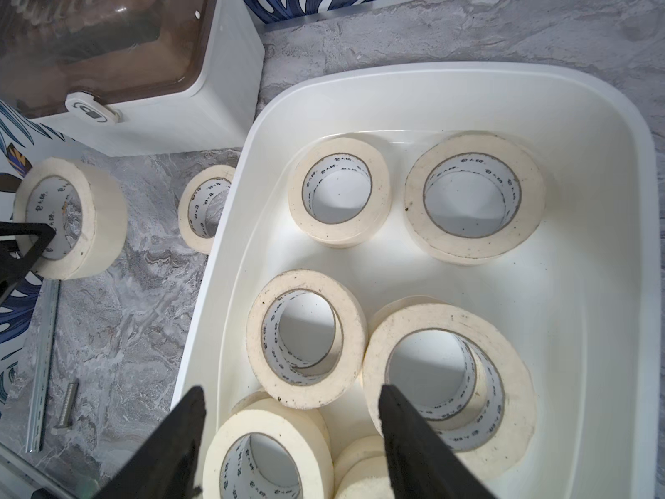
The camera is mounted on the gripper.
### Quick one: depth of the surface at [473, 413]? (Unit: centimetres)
25.1

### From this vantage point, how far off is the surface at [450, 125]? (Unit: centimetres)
32.2

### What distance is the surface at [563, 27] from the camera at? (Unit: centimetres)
35.0

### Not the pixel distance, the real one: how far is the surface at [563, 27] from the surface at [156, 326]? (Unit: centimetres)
61.1

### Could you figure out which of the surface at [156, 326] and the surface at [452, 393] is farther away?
surface at [156, 326]

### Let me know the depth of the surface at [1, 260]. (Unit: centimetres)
20.5

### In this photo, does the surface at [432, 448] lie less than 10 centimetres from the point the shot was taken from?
yep

